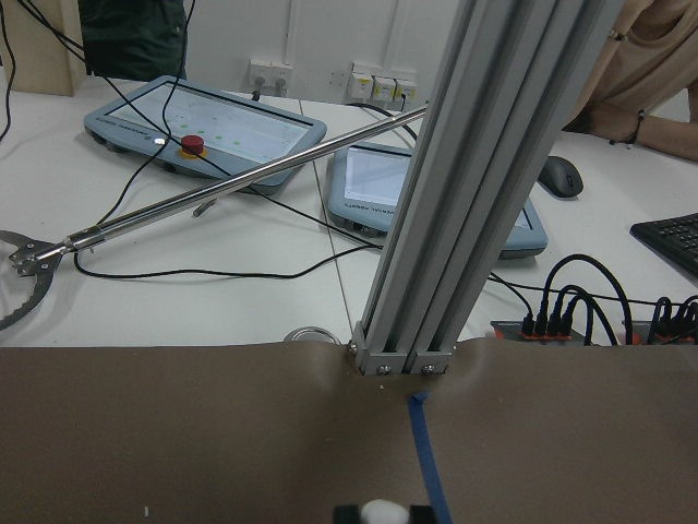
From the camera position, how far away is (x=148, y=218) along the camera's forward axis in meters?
0.559

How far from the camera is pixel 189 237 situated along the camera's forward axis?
60.1 centimetres

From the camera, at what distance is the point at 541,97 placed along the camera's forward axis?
24.2 centimetres

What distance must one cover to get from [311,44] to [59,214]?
1.728m

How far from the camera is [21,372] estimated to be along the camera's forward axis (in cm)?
30.8

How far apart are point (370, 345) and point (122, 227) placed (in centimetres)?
34.2

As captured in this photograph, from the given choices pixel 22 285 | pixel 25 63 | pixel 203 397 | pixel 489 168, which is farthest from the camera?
pixel 25 63

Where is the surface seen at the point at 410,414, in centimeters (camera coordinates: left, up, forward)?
(-4.1, -10.0, 33.8)

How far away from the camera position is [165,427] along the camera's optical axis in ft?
0.984

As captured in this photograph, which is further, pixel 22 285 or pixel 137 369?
pixel 22 285

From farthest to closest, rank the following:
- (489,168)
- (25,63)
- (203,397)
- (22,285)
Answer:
(25,63) → (22,285) → (203,397) → (489,168)

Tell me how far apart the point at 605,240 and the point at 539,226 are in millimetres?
152

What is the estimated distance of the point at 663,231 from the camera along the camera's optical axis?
0.796 m

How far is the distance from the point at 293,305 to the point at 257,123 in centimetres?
36.9

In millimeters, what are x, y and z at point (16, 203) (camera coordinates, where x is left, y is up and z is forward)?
(386, 70, 586)

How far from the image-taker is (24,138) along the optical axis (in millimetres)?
692

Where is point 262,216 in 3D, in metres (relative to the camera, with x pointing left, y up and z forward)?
(0.113, 0.062, 0.660)

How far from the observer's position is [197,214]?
25.07 inches

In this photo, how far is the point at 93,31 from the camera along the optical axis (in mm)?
1053

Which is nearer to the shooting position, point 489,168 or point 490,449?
point 489,168

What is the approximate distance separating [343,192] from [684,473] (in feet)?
1.570

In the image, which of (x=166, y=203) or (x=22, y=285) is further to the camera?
(x=166, y=203)

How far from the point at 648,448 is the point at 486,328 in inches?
9.15
